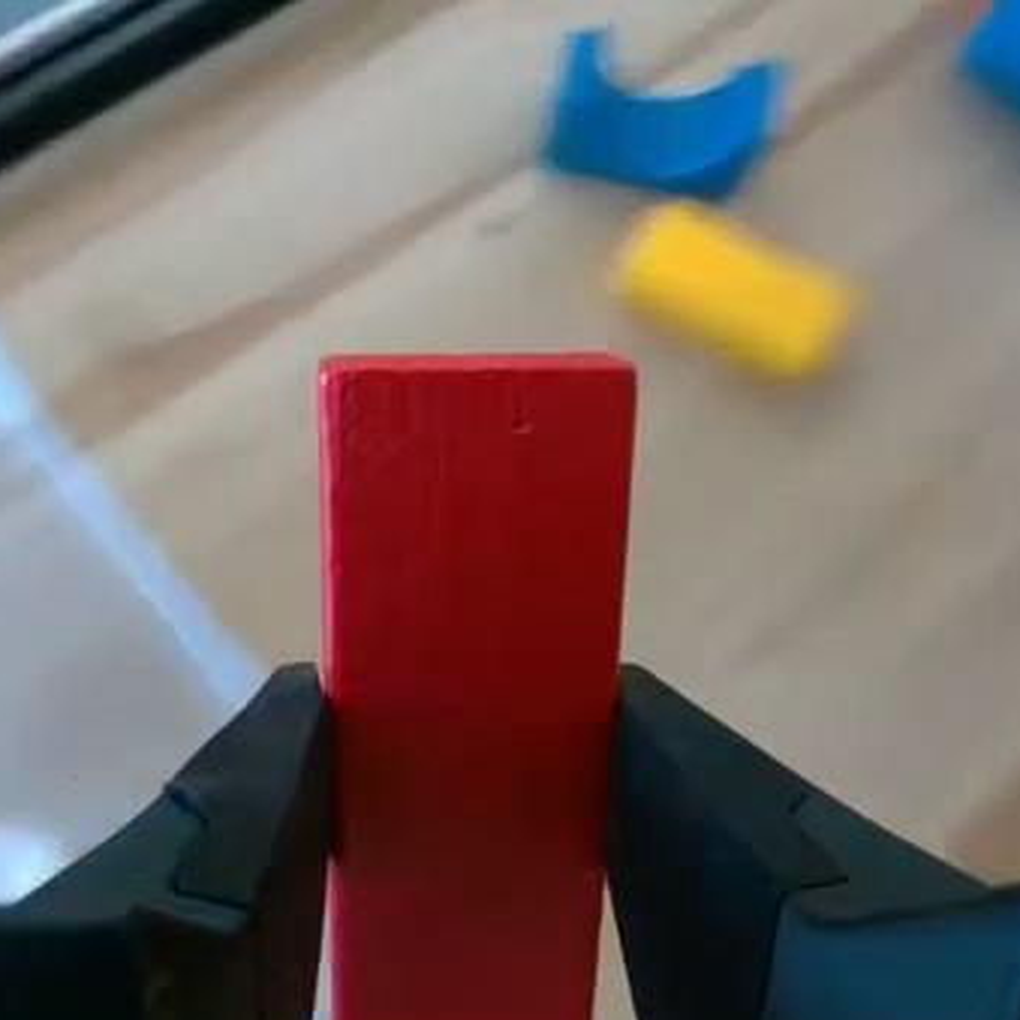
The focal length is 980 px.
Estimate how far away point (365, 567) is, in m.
0.10
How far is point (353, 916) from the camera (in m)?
0.10
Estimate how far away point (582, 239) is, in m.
0.30
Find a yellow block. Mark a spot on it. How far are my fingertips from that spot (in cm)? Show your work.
Where the fingertips would meet: pixel (463, 721), depth ≈ 11.0 cm
Yellow block: pixel (711, 281), depth ≈ 28.2 cm
Ahead = object depth − fingertip depth = 28.2 − 11.0 = 17.2 cm
Right of the fingertips ≈ 8.8 cm
Down from the fingertips ≈ -9.7 cm
Distance = √(ahead² + right² + down²) = √(17.2² + 8.8² + (-9.7)²) = 21.6 cm
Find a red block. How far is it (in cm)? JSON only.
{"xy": [476, 446], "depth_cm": 9.2}
